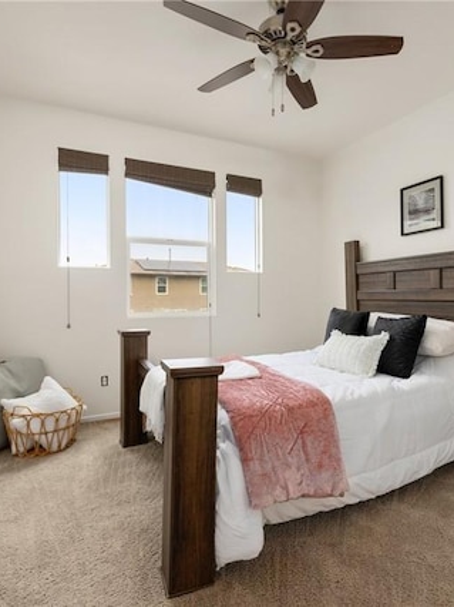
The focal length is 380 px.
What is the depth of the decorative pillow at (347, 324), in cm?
320.9
